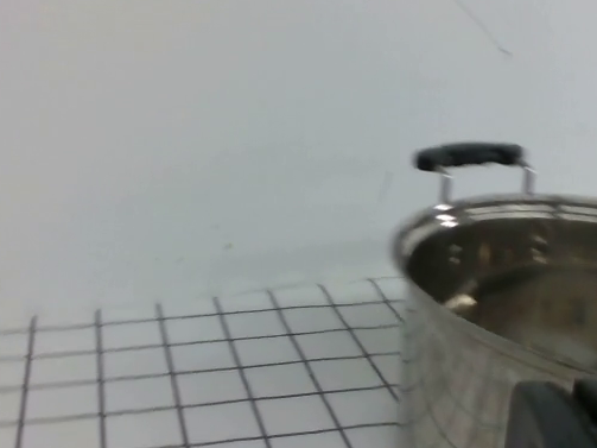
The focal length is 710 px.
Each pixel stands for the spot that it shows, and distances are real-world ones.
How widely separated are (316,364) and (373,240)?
6.51 inches

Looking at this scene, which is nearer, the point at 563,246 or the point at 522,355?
the point at 522,355

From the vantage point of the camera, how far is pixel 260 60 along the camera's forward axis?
556 mm

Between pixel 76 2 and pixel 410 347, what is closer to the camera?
pixel 410 347

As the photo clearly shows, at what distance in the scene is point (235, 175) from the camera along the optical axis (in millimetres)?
584

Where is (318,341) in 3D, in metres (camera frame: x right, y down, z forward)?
(0.016, 0.092, 0.557)

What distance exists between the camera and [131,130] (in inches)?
21.32

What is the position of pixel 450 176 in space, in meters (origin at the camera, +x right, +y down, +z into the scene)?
(0.137, -0.043, 0.652)

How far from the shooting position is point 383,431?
1.504 feet

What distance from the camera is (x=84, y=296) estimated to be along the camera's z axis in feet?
1.894

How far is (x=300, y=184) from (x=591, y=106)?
29.1 centimetres

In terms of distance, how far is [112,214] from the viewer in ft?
1.840

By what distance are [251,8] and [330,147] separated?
13.1 centimetres

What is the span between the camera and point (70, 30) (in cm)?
50.2

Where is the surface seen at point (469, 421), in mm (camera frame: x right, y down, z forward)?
(84, 97, 353)

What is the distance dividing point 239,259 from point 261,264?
22 mm

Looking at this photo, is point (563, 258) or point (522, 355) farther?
point (563, 258)

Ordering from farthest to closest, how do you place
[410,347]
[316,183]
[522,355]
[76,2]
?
[316,183] → [76,2] → [410,347] → [522,355]

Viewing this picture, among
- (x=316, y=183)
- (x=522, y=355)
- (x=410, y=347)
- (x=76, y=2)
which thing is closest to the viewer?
(x=522, y=355)

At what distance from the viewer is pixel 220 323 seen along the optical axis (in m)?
0.574

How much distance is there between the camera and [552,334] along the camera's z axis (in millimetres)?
504

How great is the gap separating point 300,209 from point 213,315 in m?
0.118

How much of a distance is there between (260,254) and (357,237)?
92 millimetres
